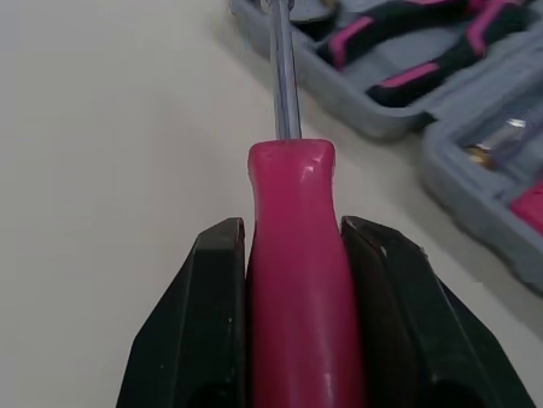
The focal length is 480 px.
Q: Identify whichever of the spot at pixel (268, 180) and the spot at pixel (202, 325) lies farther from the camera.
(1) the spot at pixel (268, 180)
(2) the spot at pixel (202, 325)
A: 1
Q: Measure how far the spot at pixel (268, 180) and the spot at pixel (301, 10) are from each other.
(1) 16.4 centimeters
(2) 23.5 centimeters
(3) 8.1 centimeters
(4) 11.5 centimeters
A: 1
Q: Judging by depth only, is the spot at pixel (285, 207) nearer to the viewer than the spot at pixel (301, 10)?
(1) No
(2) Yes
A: 2
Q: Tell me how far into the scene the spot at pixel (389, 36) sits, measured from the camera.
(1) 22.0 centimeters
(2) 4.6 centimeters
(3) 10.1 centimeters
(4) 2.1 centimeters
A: 1
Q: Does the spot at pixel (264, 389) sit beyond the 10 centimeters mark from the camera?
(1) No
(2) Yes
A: 1
